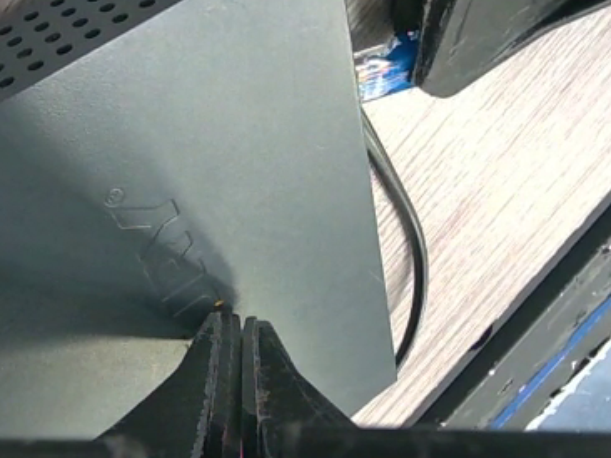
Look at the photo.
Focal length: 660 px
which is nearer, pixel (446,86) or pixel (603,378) That's pixel (446,86).
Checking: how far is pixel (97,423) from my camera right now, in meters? I'd say 0.141 m.
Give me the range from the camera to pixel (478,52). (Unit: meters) The depth is 0.150 m.
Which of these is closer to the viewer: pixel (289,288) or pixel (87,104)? Pixel (87,104), it seems.
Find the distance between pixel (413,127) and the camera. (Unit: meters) 0.199 m or so.
